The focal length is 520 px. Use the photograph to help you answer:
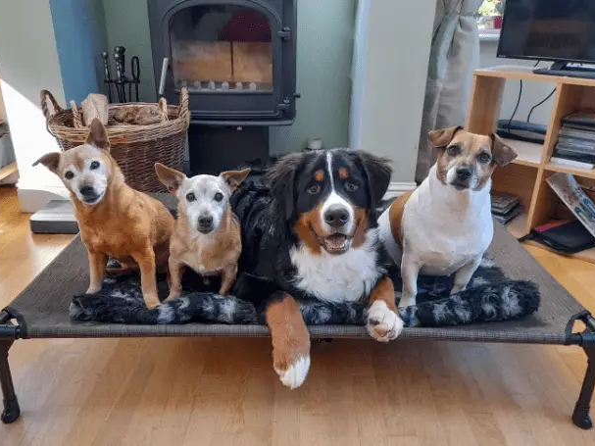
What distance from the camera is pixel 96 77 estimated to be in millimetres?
3080

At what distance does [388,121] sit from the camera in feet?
8.95

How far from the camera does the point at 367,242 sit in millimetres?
1476

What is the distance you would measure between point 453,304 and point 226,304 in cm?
66

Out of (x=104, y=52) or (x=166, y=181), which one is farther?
(x=104, y=52)

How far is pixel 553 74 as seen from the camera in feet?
7.68

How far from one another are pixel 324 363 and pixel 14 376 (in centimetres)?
99

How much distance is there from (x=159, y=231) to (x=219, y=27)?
1.62m

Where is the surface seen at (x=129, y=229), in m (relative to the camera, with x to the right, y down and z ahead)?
(-0.50, 0.02, 1.55)

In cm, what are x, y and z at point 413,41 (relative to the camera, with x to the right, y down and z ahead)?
(58, -90, 258)

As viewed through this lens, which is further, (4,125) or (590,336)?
(4,125)

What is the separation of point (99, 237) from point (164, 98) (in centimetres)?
132

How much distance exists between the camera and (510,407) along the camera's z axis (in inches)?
60.6

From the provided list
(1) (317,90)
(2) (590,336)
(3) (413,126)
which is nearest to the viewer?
(2) (590,336)

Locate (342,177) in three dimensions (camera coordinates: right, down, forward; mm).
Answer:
(119, -119, 1368)

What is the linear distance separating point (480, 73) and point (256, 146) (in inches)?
50.7

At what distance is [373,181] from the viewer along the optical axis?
1420mm

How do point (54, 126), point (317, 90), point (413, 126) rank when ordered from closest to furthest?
1. point (54, 126)
2. point (413, 126)
3. point (317, 90)

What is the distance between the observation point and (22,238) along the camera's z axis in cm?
254

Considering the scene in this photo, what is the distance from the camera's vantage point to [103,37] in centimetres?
314

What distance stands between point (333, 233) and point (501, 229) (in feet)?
3.72

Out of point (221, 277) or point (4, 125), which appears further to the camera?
point (4, 125)

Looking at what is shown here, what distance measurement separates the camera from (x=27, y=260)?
92.3 inches
